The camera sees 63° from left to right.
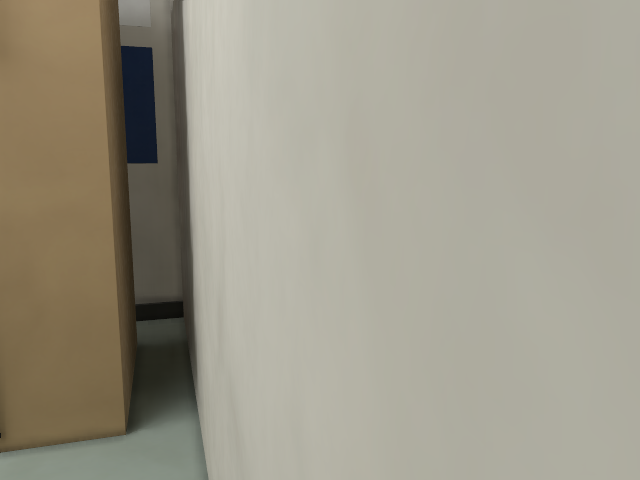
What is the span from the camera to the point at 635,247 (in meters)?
0.10

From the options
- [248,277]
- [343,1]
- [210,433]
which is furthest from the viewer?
[210,433]

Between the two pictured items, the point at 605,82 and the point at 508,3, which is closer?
the point at 605,82

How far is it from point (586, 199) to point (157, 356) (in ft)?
7.90

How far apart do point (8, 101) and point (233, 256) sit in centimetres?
112.4

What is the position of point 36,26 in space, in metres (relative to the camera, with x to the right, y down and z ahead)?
(-0.776, -0.585, 1.431)

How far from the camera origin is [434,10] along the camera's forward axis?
0.557 ft

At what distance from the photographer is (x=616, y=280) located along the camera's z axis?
0.11 m

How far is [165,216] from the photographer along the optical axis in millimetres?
2871

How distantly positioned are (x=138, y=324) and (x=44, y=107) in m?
1.57

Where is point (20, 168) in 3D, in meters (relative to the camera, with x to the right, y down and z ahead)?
(-0.841, -0.201, 1.468)

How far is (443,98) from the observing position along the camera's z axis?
0.547ft

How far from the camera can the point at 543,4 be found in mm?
122

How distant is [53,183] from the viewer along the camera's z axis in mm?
1497

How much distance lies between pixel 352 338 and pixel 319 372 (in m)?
0.07

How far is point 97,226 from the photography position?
154.8cm

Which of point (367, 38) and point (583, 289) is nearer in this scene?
point (583, 289)

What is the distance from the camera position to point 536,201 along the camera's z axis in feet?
0.42

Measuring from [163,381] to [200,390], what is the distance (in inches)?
20.58

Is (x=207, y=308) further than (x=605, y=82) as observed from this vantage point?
Yes

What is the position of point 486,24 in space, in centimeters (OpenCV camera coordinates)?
(4.6, -5.9, 14.4)

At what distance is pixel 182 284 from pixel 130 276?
2.193 ft

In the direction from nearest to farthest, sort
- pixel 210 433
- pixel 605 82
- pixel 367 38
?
pixel 605 82 → pixel 367 38 → pixel 210 433
